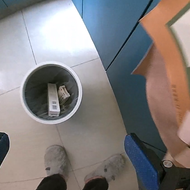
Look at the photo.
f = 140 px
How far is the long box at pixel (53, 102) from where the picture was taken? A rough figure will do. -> about 24 in
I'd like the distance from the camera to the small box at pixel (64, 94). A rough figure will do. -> about 25 in
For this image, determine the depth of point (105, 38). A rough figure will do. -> about 21 in
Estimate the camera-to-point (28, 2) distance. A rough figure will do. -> about 29 in
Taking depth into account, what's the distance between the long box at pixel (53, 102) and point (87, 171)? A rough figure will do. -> about 18 in
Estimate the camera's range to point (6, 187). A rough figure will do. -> about 26 in
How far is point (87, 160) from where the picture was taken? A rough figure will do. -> about 29 in
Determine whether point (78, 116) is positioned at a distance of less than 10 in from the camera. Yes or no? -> no
